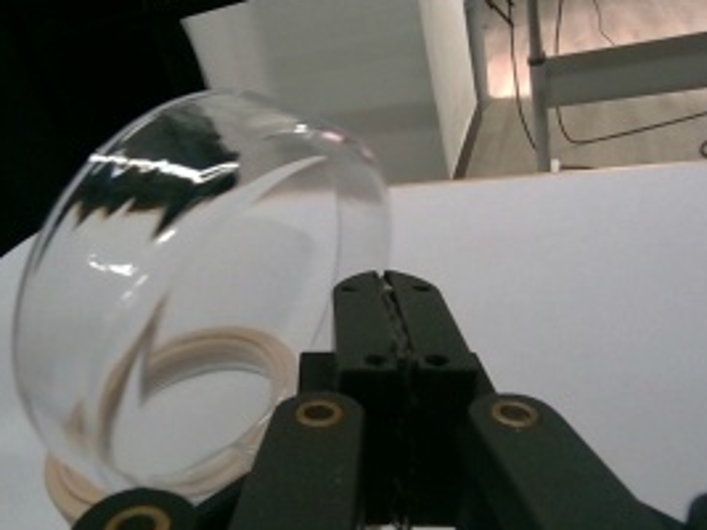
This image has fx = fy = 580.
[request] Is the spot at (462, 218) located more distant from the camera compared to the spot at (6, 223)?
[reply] no
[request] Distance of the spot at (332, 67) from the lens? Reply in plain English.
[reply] In this image, the depth of the spot at (332, 67) is roughly 1.75 meters.
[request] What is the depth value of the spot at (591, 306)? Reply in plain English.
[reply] In camera coordinates, the spot at (591, 306) has a depth of 0.31 meters.
